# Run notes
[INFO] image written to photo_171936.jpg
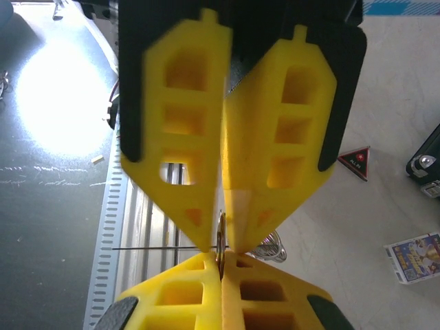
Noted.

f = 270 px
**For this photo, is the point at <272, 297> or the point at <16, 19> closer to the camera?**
the point at <272, 297>

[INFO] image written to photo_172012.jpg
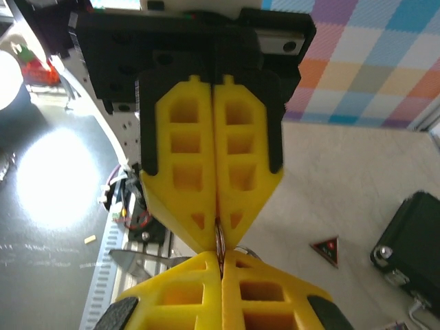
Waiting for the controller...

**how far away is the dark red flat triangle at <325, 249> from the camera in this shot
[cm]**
54.8 cm

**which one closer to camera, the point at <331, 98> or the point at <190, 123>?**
the point at <190, 123>

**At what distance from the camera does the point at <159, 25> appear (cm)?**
10.1 cm

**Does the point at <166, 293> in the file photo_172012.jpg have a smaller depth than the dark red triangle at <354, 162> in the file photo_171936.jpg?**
yes

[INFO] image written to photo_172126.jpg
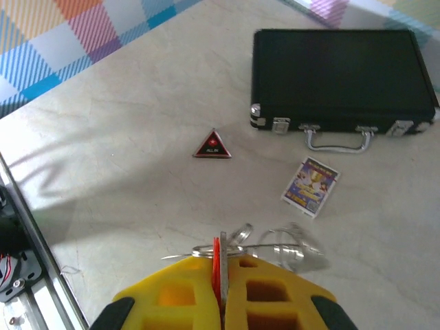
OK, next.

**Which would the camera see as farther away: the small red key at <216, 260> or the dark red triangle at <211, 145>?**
the dark red triangle

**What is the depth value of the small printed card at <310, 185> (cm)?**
43.0 cm

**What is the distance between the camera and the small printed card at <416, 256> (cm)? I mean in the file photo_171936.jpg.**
42.1 cm

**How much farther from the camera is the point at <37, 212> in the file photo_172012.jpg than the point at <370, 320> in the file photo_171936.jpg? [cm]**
13.5 cm

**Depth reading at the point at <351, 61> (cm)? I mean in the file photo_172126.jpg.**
47.4 cm

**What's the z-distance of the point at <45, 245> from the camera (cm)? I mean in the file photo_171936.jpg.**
44.5 cm

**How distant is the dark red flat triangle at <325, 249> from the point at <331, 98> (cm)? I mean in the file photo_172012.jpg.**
43.3 cm

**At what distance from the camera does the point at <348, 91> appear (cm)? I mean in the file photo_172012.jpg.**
74.3 cm

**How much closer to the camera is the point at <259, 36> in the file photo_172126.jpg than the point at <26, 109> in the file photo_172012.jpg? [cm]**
17.3 cm

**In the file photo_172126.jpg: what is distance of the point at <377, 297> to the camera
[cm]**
37.0 cm

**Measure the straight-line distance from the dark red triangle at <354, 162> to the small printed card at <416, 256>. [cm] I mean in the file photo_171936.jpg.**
17.4 cm

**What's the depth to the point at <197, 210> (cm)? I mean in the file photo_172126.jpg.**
44.5 cm

